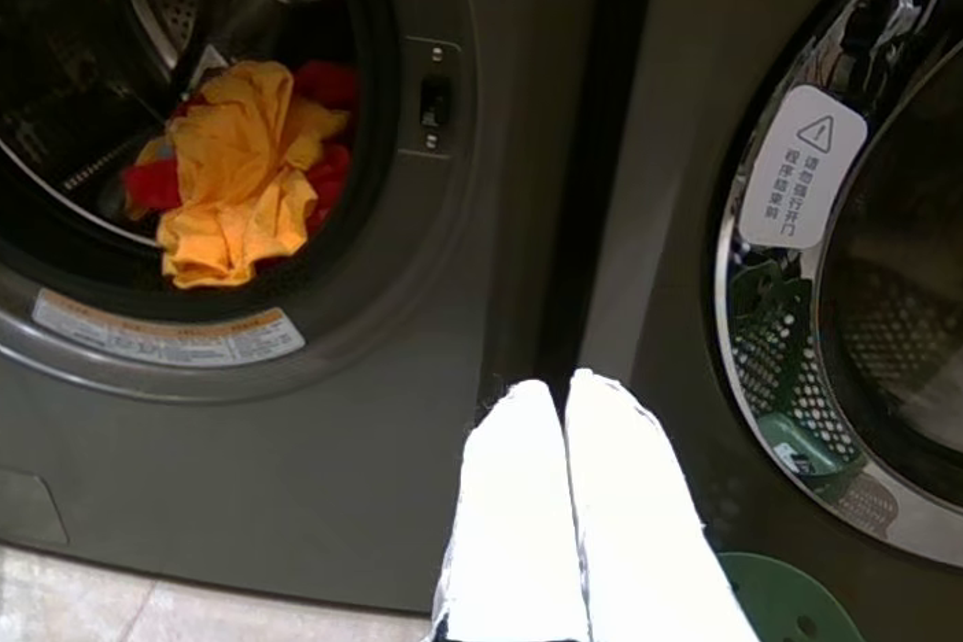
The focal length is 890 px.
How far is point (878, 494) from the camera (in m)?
0.669
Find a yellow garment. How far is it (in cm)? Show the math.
Position in the image: (248, 135)
Edge pixels: (202, 284), (278, 63)
Apparent size = √((278 − 202)² + (284 − 63)²) = 234 px
Real size ≈ 20.1 cm
Depth = focal length × real size ÷ apparent size = 890 × 20.1 ÷ 234 = 76.4 cm
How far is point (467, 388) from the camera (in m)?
0.738
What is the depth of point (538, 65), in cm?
55.9
